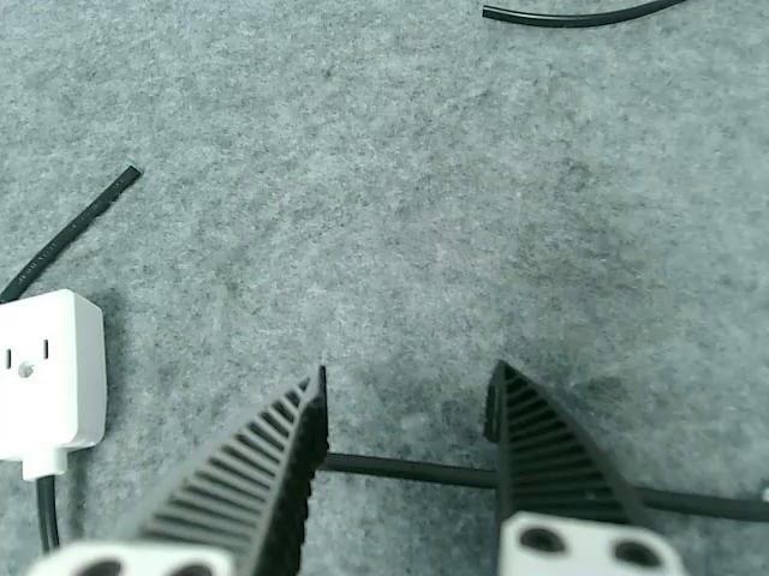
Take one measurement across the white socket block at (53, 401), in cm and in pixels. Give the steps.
Actual size ≈ 5.5 cm
Edge pixels: (53, 292), (53, 473)
Size in pixels = 473 − 292 = 181 px
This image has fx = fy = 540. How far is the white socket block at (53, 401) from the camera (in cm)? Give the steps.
Depth = focal length × actual size ÷ size in pixels = 540 × 5.5 ÷ 181 = 16.4 cm
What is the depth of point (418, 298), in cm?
18.1
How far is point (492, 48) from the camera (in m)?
0.220
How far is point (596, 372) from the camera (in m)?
0.165
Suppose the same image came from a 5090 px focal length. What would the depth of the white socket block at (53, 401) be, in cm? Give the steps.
Depth = focal length × actual size ÷ size in pixels = 5090 × 5.5 ÷ 181 = 154.7 cm
